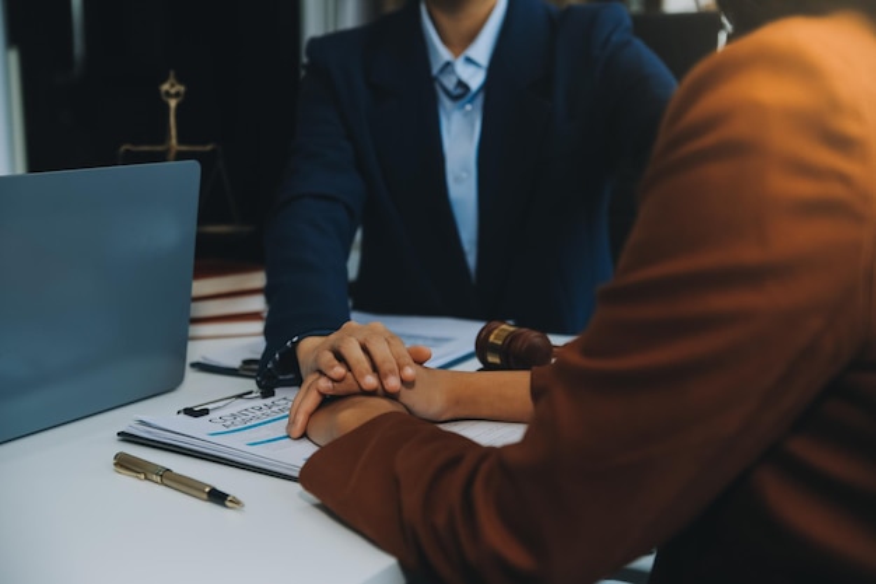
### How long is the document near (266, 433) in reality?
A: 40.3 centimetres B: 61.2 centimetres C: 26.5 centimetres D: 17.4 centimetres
C

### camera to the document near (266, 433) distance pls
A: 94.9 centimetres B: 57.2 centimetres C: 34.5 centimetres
A

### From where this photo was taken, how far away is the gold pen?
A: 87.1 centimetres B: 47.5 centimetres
A

